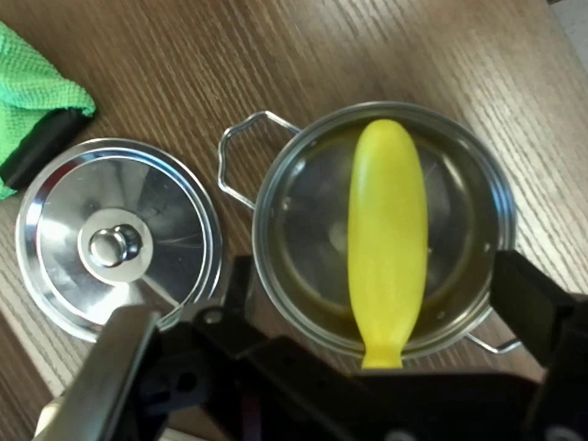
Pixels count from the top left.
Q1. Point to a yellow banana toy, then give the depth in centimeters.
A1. (388,233), 17 cm

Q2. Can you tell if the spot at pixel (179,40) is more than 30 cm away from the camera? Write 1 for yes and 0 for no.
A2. 0

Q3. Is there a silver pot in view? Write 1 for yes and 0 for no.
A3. 1

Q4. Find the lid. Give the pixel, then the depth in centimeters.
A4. (171,226), 22 cm

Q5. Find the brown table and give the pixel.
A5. (203,55)

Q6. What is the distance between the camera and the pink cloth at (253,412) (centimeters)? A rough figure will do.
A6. Not in view

